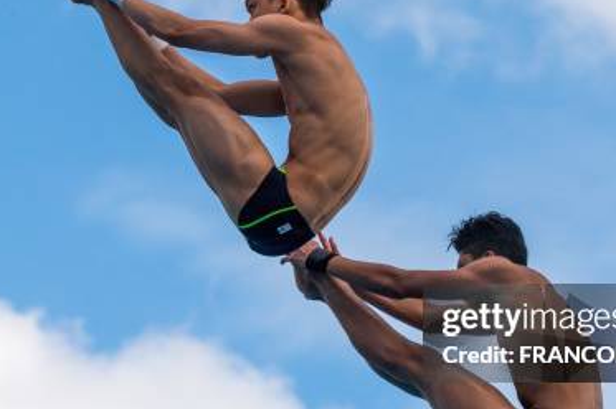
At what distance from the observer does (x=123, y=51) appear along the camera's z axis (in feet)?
40.9

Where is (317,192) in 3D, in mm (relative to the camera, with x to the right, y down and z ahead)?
(70, -88, 12275)

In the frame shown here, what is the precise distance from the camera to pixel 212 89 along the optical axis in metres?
12.9

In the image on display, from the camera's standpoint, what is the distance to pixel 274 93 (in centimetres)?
1323

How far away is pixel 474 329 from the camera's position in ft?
40.6

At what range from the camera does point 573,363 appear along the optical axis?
12379mm

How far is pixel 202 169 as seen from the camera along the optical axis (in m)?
12.4

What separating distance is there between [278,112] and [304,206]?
144 centimetres

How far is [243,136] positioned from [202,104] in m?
0.39

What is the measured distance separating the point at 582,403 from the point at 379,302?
1.72 m

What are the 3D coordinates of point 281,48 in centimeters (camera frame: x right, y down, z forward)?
(-19, -109, 1216)

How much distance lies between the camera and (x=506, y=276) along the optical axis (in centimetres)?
1225

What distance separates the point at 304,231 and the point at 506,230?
166 cm

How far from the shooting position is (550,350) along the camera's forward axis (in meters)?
12.3

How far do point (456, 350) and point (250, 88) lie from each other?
256cm

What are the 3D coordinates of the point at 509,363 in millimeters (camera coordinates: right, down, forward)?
(1443, 1141, 12377)

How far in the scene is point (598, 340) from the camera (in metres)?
12.6

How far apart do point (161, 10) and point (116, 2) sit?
39 cm
